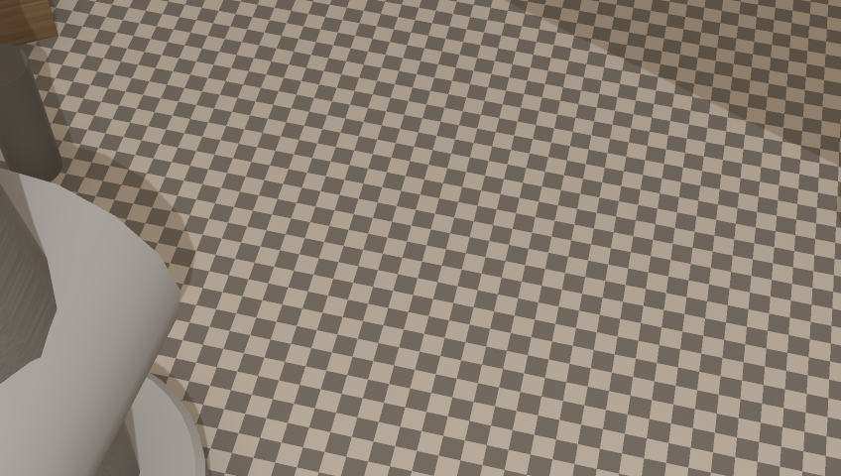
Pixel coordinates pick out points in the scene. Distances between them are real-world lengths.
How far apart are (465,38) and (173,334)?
0.26 m

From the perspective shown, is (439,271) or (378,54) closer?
(439,271)

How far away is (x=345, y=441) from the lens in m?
0.61

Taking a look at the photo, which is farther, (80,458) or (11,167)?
(11,167)

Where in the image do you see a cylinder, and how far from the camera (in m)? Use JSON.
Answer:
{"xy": [25, 120], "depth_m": 0.654}

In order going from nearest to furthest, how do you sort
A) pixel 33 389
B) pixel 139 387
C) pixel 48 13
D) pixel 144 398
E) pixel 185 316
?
pixel 33 389 → pixel 139 387 → pixel 144 398 → pixel 185 316 → pixel 48 13

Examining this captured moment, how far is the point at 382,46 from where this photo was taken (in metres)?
0.76

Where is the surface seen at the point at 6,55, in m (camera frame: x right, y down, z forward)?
(-0.210, -0.093, 0.640)

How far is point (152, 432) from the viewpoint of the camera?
1.890 ft

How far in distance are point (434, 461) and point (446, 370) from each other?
5.0 centimetres

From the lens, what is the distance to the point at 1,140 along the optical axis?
0.67 meters

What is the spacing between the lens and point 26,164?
0.68 meters

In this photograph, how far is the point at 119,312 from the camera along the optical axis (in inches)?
18.29

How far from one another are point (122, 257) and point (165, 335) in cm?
5.1

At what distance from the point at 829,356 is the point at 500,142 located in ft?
0.70

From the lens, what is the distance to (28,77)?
63.9 centimetres

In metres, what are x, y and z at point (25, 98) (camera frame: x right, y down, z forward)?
(-0.202, -0.071, 0.644)

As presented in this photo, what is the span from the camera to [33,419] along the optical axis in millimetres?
431
